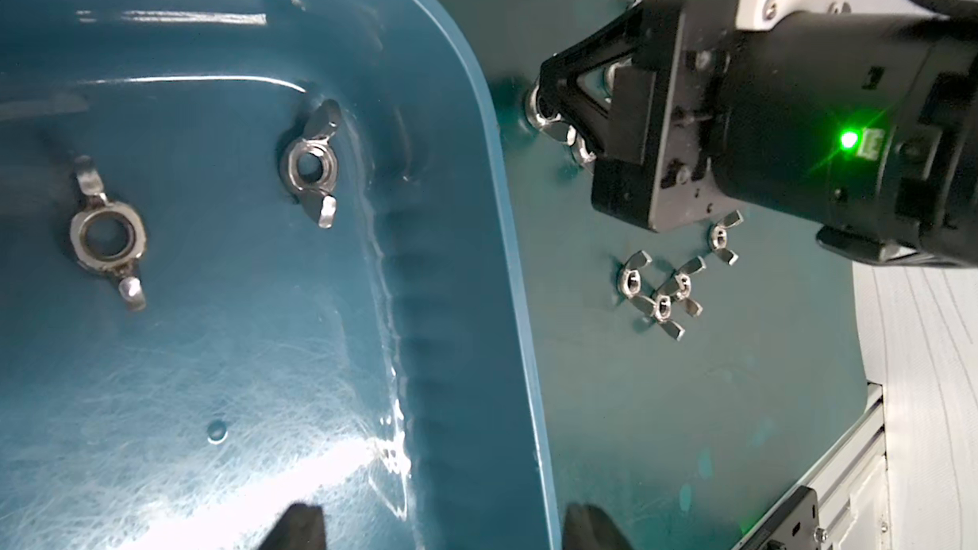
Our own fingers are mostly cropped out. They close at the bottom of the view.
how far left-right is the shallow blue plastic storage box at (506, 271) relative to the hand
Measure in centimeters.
1.8 cm right
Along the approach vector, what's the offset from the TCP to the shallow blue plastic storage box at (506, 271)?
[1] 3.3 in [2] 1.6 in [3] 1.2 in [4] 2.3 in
1
